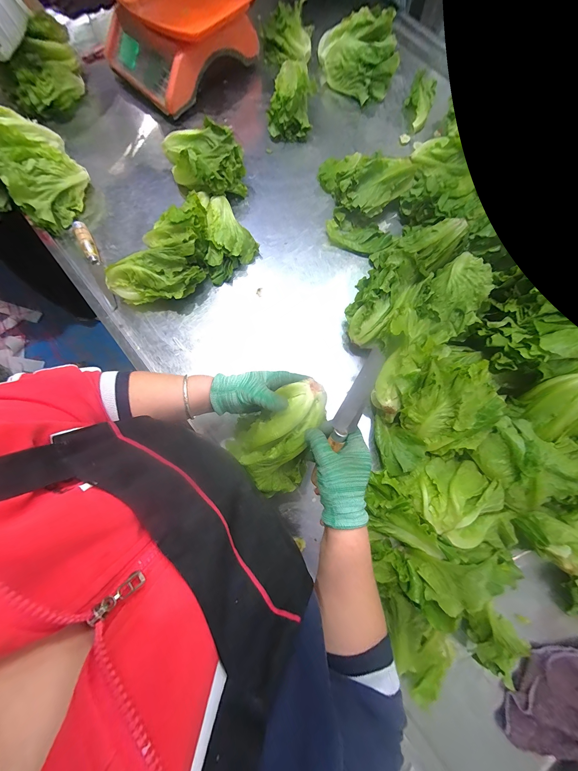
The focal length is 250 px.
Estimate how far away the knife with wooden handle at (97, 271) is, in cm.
51.1
